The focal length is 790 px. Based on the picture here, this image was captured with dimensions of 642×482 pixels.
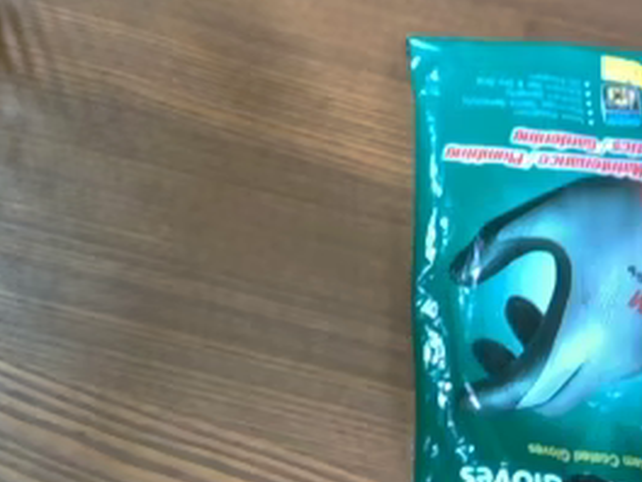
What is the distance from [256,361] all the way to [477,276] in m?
0.092

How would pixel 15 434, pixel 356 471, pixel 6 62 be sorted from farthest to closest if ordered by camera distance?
pixel 6 62 > pixel 356 471 > pixel 15 434

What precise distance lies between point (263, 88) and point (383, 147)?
5.8 cm

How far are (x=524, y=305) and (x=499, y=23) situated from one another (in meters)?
0.140

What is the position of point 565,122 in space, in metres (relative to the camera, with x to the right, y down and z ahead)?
(0.098, -0.049, 0.347)

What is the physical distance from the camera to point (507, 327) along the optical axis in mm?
318

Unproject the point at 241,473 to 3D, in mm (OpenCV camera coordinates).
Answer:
(-30, 87, 296)

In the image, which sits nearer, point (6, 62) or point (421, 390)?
point (421, 390)

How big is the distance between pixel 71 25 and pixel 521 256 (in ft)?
0.711

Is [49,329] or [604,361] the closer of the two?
[49,329]

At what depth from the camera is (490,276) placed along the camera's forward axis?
1.059 feet

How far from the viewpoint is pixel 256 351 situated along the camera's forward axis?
0.312 meters

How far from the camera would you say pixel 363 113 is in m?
0.356

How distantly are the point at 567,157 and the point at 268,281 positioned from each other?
0.430ft

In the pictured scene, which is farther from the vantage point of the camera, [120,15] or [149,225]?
[120,15]

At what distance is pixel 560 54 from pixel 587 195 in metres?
0.066

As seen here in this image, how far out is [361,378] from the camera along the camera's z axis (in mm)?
317

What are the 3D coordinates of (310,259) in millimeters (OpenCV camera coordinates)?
(-6, 8, 329)

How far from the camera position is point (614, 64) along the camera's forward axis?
363 mm

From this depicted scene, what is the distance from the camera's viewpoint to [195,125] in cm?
34.0

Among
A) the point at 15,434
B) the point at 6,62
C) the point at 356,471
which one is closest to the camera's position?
the point at 15,434

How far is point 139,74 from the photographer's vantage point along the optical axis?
0.343 meters

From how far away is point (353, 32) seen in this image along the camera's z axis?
36.9cm
